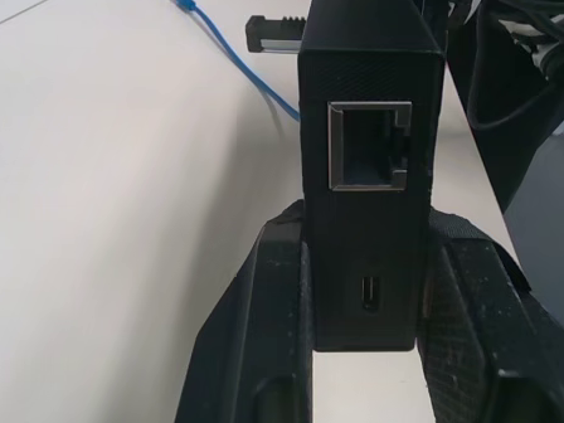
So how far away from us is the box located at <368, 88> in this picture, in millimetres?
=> approx. 73 mm
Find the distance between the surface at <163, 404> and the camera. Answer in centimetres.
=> approx. 19.1 cm
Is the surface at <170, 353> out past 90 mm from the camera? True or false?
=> true
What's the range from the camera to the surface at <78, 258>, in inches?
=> approx. 9.1 in
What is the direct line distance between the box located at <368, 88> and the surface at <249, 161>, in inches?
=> approx. 9.7 in
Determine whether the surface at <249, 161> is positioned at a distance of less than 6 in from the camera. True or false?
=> false
